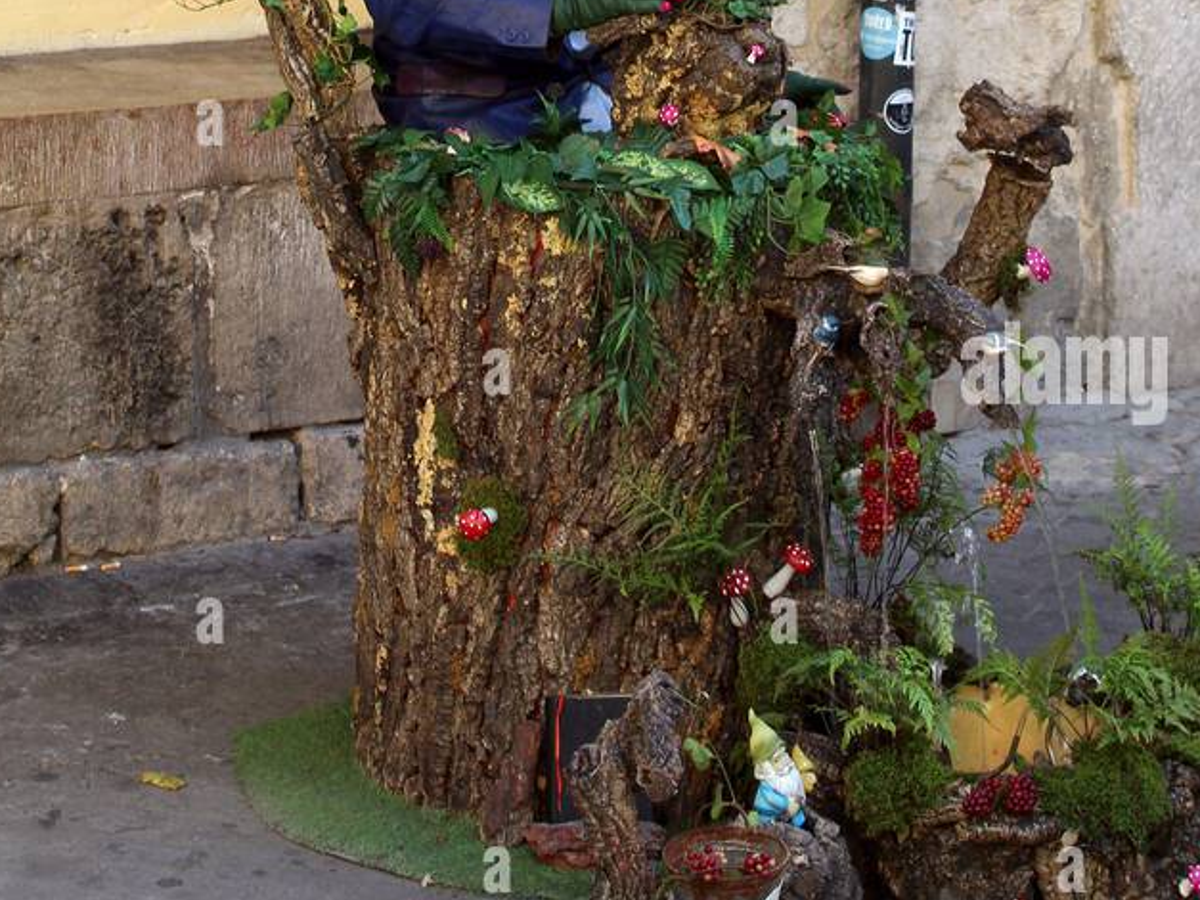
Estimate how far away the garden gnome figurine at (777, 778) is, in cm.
437.9
